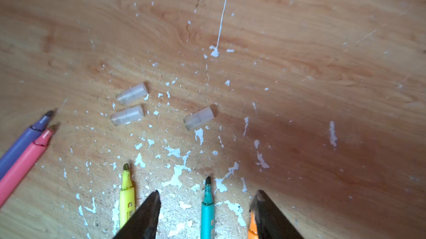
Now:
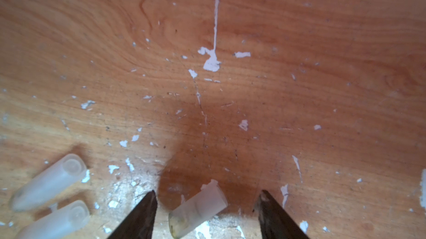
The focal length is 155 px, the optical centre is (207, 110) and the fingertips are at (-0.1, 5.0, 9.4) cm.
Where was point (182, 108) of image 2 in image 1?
[198, 71]
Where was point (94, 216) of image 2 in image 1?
[145, 117]
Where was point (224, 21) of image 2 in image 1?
[222, 36]
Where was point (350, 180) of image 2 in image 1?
[285, 120]
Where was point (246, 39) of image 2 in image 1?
[232, 44]
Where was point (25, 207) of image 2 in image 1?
[121, 101]
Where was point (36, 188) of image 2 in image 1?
[128, 93]
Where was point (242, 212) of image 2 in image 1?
[222, 128]
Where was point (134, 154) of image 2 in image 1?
[171, 89]
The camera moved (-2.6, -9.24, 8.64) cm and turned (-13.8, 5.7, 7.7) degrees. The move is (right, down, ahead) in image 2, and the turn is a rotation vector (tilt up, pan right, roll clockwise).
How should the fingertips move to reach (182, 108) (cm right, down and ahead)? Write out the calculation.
Same point in image 1: (198, 71)
Lens distortion: small
With the camera's turn undone = (198, 71) rotated by (13.8, -5.7, -7.7) degrees = (172, 30)
Disparity in y = 30 - 108 = -78 px
Pixels from centre = 30 - 110 = -80 px
Depth = (focal length * move down - pixels from centre * move ahead) / disparity = (155 * (-9.24) - (-80) * 8.64) / (-78) = (-1432.2 - (-691.2)) / (-78) = -741 / (-78) = 9.5 cm
Right of the camera = (x - centre x) * depth / focal length = (182 - 207) * 9.5 / 155 = -1.5 cm
Down from the camera = (y - centre y) * depth / focal length = (108 - 110) * 9.5 / 155 = -0.1 cm
Offset = (right, down, depth) - fingertips = (-1.5, -0.1, 9.5) - (-0.1, 5.0, 9.4) = (-1.4, -5.1, 0.1) cm
Between the fingers? no
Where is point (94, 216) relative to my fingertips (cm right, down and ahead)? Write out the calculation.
Same point in image 1: (145, 117)
Lens distortion: small
With the camera's turn undone = (145, 117) rotated by (13.8, -5.7, -7.7) degrees = (124, 89)
Disparity in y = 89 - 216 = -127 px
Pixels from centre = 89 - 110 = -21 px
Depth = (focal length * move down - pixels from centre * move ahead) / disparity = (155 * (-9.24) - (-21) * 8.64) / (-127) = (-1432.2 - (-181.44)) / (-127) = -1250.76 / (-127) = 9.8 cm
Right of the camera ≈ -7.2 cm
Down from the camera ≈ 6.3 cm
Offset = (right, down, depth) - fingertips = (-7.2, 6.3, 9.8) - (-0.1, 5.0, 9.4) = (-7.1, 1.3, 0.4) cm
Between the fingers? no
